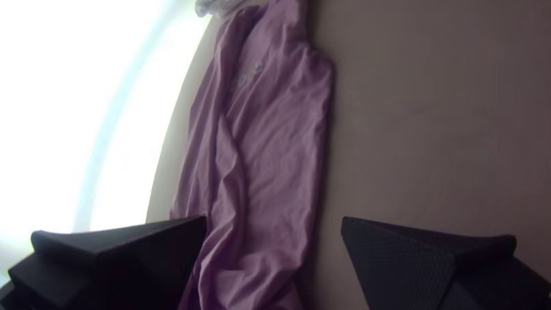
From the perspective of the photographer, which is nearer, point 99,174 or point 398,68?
point 398,68

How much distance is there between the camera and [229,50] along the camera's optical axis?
362 mm

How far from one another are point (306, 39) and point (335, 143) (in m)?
0.15

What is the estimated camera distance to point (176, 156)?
0.42 meters

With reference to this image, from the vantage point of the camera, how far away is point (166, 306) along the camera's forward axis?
66 mm

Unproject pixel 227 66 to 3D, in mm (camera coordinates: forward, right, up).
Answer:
(351, -77, 141)

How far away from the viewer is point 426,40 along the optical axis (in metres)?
0.14

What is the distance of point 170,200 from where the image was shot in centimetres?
37.2

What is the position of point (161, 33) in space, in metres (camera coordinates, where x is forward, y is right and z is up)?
(0.753, -0.444, 0.480)

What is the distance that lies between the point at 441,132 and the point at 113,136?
760 millimetres

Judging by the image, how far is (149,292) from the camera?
0.188 ft

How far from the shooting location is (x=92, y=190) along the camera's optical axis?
0.51 metres

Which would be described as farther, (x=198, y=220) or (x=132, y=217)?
(x=132, y=217)

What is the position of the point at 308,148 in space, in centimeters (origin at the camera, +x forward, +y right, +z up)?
(19.0, 2.7, 0.5)

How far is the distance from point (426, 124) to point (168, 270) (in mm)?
158

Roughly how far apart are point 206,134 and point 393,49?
258 millimetres

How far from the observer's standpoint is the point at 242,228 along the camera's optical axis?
0.671 ft

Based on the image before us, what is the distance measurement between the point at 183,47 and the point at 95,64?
36.2cm

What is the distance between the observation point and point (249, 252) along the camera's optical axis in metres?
0.19

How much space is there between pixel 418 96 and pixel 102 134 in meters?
0.75

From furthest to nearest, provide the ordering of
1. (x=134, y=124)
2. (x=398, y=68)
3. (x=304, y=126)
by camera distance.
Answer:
(x=134, y=124)
(x=304, y=126)
(x=398, y=68)

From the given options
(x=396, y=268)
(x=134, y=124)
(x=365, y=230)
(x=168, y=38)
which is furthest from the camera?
(x=168, y=38)

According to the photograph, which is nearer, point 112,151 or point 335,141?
point 335,141
